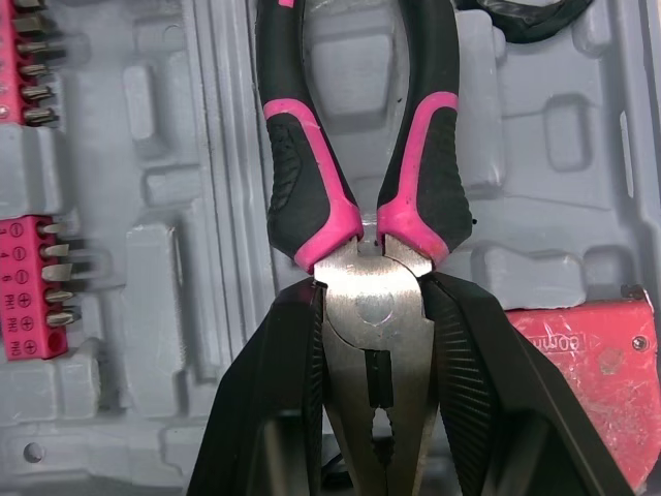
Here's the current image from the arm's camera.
Prompt: Quick one: depth of the spot at (100, 464)?
A: 14.7 cm B: 6.7 cm
Response: A

Prompt: What's the z-distance of the spot at (485, 259) from the camera?
A: 17.8 cm B: 8.9 cm C: 6.3 cm D: 12.5 cm
Response: D

Prompt: what depth is the spot at (59, 74) at
A: 7.0 cm B: 14.5 cm
Response: B

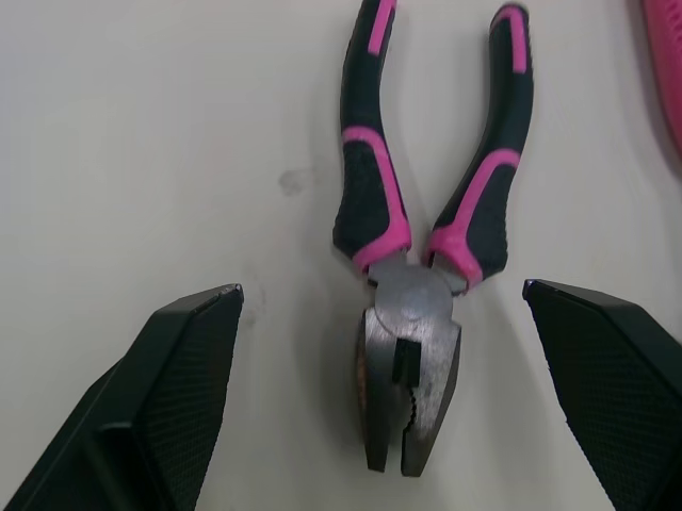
Prompt: Quick one: depth of the spot at (208, 366)?
A: 7.7 cm B: 1.4 cm C: 2.4 cm D: 4.3 cm
Response: A

Prompt: What's the z-distance of the spot at (396, 272) from the camera?
A: 24.2 cm B: 16.7 cm C: 8.0 cm D: 11.6 cm
Response: D

Prompt: what depth is the spot at (531, 30) at
A: 151.6 cm B: 71.8 cm C: 16.1 cm D: 34.0 cm
Response: C

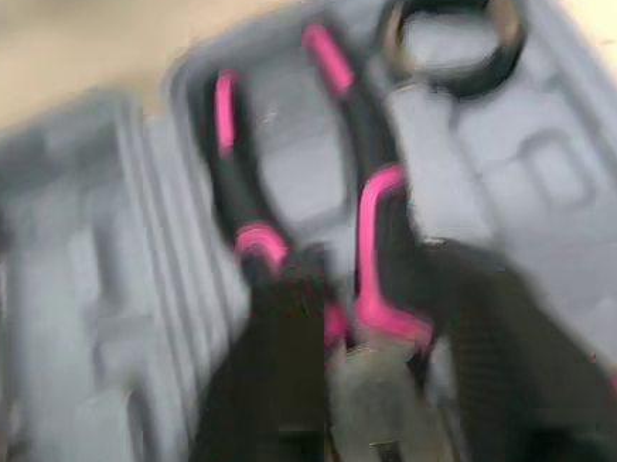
Prompt: Quick one: depth of the spot at (381, 416)?
A: 7.1 cm B: 12.0 cm C: 4.2 cm
Response: B

Prompt: What's the z-distance of the spot at (290, 65) from the camera?
A: 12.2 cm B: 18.4 cm
Response: B

Prompt: what depth is the spot at (30, 376) at
A: 69.7 cm B: 139.0 cm C: 35.0 cm D: 17.5 cm
Response: D

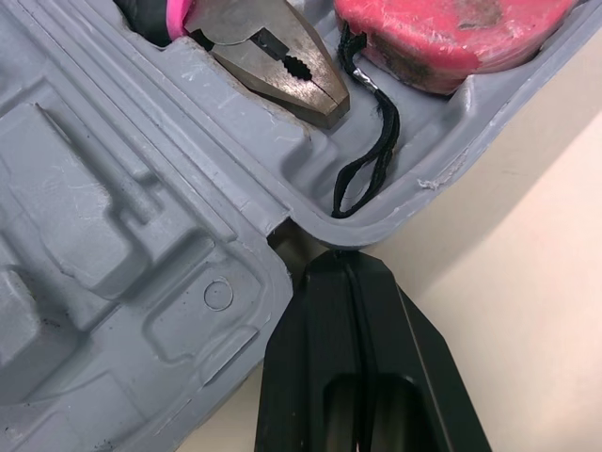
Prompt: Quick one: depth of the spot at (46, 276)?
A: 9.9 cm B: 1.1 cm C: 2.3 cm D: 4.8 cm
Response: A

Prompt: What's the z-distance of the spot at (564, 239) from the camera?
A: 3.0 cm B: 5.7 cm C: 11.1 cm
Response: C

Prompt: what depth is the spot at (497, 48) at
A: 5.7 cm B: 23.2 cm C: 9.1 cm D: 14.5 cm
Response: C

